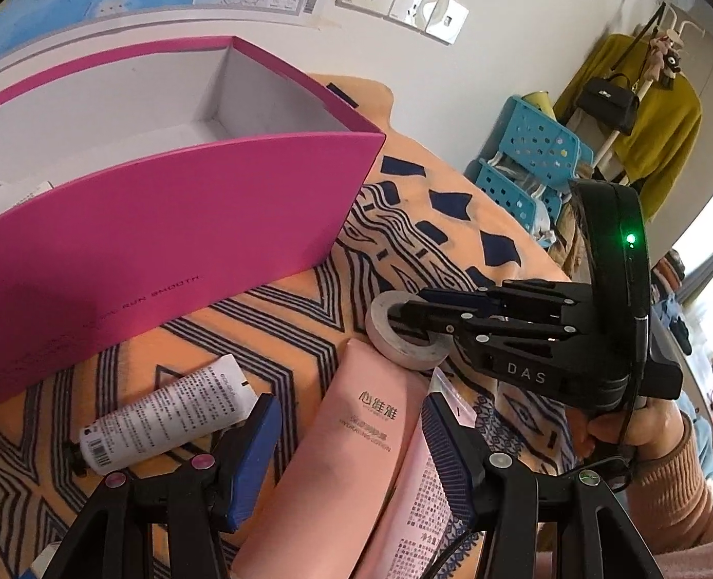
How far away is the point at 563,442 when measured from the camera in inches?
7.32

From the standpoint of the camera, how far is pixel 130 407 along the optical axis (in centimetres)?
10.8

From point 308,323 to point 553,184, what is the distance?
76.8 cm

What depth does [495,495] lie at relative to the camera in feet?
0.192

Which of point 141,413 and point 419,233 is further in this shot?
point 419,233

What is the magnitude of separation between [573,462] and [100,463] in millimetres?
305

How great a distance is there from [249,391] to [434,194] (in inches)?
11.57

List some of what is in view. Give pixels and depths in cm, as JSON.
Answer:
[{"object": "pink lotion tube", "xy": [336, 471], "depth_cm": 12.0}, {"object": "white tube", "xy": [167, 420], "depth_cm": 11.0}, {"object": "open pink box", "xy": [156, 234], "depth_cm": 10.8}]

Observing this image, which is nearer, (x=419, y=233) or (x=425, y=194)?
(x=419, y=233)

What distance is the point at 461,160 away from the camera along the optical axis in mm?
764

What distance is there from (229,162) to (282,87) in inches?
5.49

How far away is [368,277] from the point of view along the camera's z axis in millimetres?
228

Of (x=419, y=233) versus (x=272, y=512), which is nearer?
(x=272, y=512)

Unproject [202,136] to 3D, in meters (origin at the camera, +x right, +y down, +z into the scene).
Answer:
(-0.156, -0.161, 0.271)

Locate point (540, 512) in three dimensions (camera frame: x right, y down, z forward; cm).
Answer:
(4.7, 5.4, 5.4)

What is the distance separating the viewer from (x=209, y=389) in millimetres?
133

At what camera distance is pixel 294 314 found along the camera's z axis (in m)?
0.189

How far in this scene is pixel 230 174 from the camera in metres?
0.112
